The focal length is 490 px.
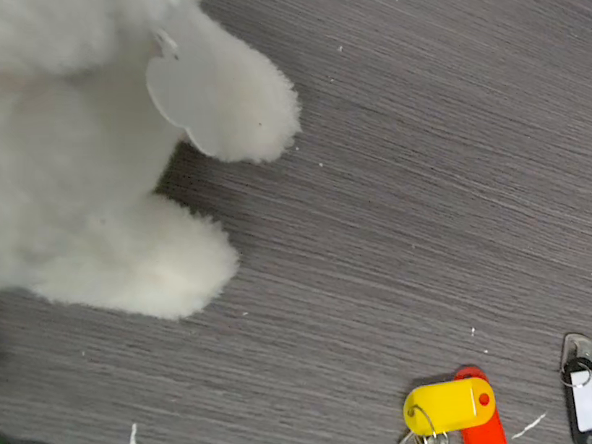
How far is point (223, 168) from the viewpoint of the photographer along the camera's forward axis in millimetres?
282

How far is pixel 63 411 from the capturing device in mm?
245

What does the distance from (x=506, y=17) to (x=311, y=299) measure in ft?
0.801

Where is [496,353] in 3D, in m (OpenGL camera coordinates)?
(0.110, -0.069, -0.251)

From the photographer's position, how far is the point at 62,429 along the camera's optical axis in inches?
9.57

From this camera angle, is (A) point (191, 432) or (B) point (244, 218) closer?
(A) point (191, 432)

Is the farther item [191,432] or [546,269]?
[546,269]

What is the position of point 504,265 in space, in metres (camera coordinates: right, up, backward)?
(0.122, -0.024, -0.268)

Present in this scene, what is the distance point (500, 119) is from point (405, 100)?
0.216 feet

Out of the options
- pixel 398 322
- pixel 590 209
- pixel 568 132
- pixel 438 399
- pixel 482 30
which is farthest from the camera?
pixel 482 30

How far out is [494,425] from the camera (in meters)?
0.233

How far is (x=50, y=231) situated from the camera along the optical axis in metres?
0.155

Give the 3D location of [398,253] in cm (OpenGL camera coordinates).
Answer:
(5.8, -1.6, -26.9)

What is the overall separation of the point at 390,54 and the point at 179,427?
0.755ft

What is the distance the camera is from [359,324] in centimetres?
25.6

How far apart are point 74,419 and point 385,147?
0.192 m

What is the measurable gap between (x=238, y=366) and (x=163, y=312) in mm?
42

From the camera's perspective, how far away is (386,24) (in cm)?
32.3

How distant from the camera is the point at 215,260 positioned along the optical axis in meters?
0.237

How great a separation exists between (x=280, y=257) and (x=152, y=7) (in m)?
0.146

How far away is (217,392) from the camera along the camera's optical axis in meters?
0.247

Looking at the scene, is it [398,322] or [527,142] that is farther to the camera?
[527,142]

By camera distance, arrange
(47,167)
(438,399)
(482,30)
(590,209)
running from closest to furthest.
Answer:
(47,167), (438,399), (590,209), (482,30)
